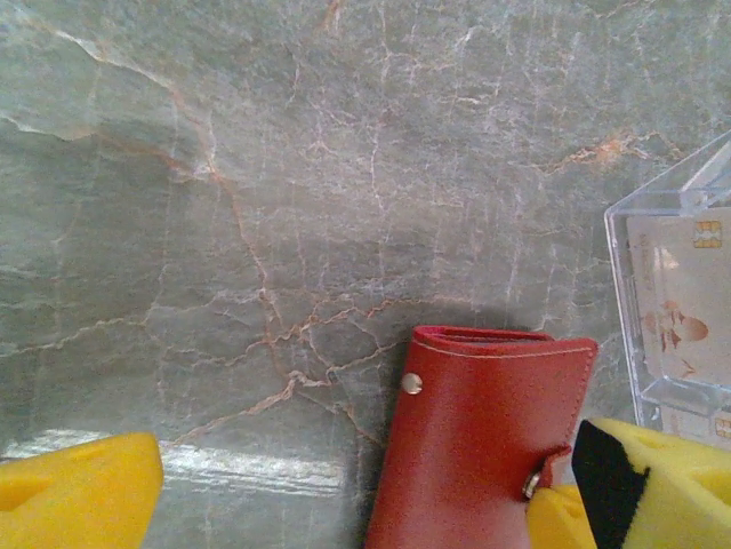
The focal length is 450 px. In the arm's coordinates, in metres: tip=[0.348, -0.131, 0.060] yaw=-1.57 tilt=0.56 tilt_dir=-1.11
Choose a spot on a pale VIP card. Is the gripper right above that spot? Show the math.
Pale VIP card: at (681, 254)
Going straight down, the gripper lands at: (288, 362)
Error right in the picture ≈ 0.161 m
Error up in the picture ≈ 0.020 m
Picture right, in the arm's axes = (cos(yaw), sin(yaw)) = (cos(-1.57), sin(-1.57)) = (0.001, -1.000)
Picture up, in the arm's axes = (-sin(yaw), cos(yaw)) = (1.000, 0.001)
Move = error right × picture right + error up × picture up = 0.161 × (0.001, -1.000) + 0.020 × (1.000, 0.001) = (0.020, -0.161) m
Target = tip + move = (0.348, -0.131) + (0.020, -0.161) = (0.368, -0.292) m
Length of the move = √(0.020² + (-0.161)²) = 0.162 m
Lined up (within 0.02 m)? 0.162 ≥ 0.02, so no
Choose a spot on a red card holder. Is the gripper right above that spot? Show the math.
Red card holder: at (488, 405)
Going straight down, the gripper lands at: (288, 362)
Error right in the picture ≈ 0.054 m
Error up in the picture ≈ -0.017 m
Picture right, in the arm's axes = (cos(yaw), sin(yaw)) = (cos(-1.57), sin(-1.57)) = (0.001, -1.000)
Picture up, in the arm's axes = (-sin(yaw), cos(yaw)) = (1.000, 0.001)
Move = error right × picture right + error up × picture up = 0.054 × (0.001, -1.000) + (-0.017) × (1.000, 0.001) = (-0.017, -0.054) m
Target = tip + move = (0.348, -0.131) + (-0.017, -0.054) = (0.331, -0.185) m
Length of the move = √((-0.017)² + (-0.054)²) = 0.057 m
Lined up (within 0.02 m)? 0.057 ≥ 0.02, so no
